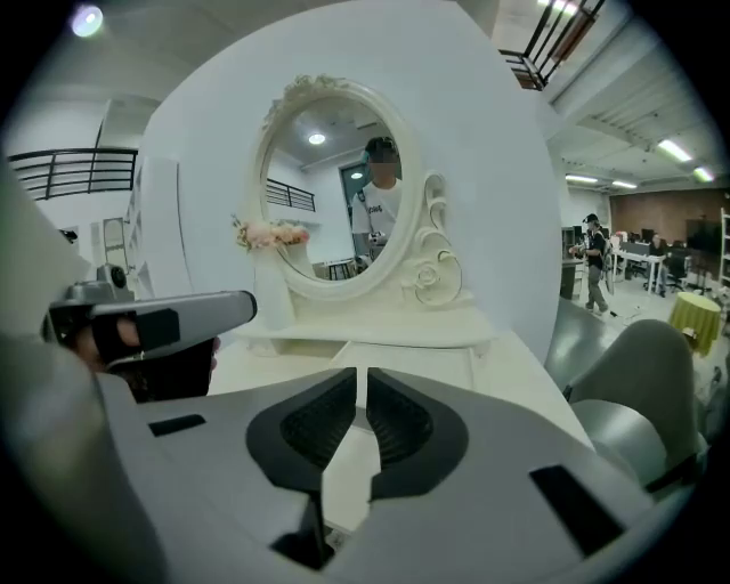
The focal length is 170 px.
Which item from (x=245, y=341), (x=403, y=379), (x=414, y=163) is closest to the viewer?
(x=403, y=379)

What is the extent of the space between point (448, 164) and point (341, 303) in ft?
1.449

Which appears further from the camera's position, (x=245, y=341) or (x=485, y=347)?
(x=245, y=341)

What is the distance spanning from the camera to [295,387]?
7.7 centimetres

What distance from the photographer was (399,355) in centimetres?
29.8

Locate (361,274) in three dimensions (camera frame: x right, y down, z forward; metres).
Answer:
(-0.006, -0.033, 0.433)

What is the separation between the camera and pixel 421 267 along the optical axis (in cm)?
38.1

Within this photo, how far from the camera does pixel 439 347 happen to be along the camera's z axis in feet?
0.942

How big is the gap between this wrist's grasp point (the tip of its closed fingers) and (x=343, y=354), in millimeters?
232

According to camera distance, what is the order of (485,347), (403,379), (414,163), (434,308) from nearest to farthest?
(403,379) → (485,347) → (414,163) → (434,308)

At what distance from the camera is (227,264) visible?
0.548m

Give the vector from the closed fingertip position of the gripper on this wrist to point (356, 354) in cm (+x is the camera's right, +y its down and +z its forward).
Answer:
(-0.7, 7.9, 21.8)

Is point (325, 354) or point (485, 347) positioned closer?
point (485, 347)

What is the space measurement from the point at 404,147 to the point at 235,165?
55.4 cm

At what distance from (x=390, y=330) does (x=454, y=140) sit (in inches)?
18.31

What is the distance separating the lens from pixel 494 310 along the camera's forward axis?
37.6cm

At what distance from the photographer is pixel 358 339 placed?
357 millimetres

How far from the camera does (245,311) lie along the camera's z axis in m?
0.104

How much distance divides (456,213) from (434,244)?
9.0cm

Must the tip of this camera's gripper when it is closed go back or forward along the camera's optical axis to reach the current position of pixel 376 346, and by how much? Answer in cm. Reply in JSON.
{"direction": "forward", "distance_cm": 23.0}

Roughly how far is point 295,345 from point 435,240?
1.651ft

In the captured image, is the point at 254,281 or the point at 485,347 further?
the point at 254,281

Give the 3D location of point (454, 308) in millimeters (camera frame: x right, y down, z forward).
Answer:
(222, 52, 389)

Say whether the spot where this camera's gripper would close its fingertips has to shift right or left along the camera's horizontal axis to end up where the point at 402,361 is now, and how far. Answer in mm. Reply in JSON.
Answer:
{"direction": "right", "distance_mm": 74}

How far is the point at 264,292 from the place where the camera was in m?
0.447

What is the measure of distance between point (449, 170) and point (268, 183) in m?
0.555

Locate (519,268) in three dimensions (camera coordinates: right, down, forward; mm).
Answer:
(386, -46, 339)
